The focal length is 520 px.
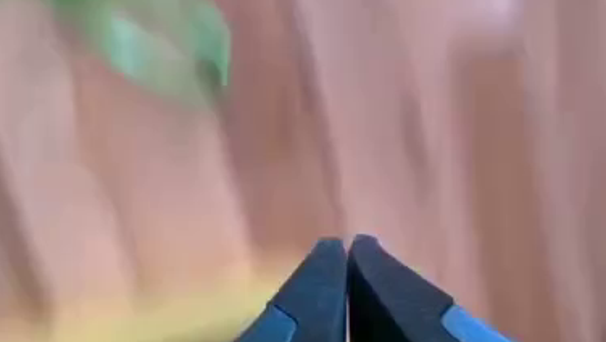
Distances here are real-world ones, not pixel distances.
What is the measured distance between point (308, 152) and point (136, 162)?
0.233 feet

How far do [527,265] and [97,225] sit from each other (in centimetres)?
19.0

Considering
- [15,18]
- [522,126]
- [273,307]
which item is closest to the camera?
[273,307]

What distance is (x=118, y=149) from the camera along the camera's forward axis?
0.698ft

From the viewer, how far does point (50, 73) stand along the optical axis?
0.205m

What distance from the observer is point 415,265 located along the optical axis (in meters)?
0.234

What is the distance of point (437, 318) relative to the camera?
7.0cm

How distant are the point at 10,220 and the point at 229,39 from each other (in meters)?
0.117

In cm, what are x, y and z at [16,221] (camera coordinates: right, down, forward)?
(-11.8, 2.1, 21.5)

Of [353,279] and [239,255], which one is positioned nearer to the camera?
[353,279]

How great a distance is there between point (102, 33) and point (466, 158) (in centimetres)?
15.8

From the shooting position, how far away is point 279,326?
0.067 m

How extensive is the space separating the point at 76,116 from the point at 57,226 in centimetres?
4.7

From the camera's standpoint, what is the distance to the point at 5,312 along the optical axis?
22.2 cm

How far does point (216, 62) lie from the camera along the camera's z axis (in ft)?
0.687

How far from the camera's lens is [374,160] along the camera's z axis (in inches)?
8.77

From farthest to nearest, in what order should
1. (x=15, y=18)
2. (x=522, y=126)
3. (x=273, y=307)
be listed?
(x=522, y=126)
(x=15, y=18)
(x=273, y=307)

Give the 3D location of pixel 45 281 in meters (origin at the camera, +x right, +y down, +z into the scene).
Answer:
(-0.109, 0.047, 0.221)

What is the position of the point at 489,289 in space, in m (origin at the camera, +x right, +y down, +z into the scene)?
(0.085, 0.054, 0.239)

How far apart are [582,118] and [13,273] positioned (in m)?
0.252

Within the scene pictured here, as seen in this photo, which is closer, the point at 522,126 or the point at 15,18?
the point at 15,18

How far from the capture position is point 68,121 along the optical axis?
209 mm

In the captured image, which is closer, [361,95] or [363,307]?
[363,307]
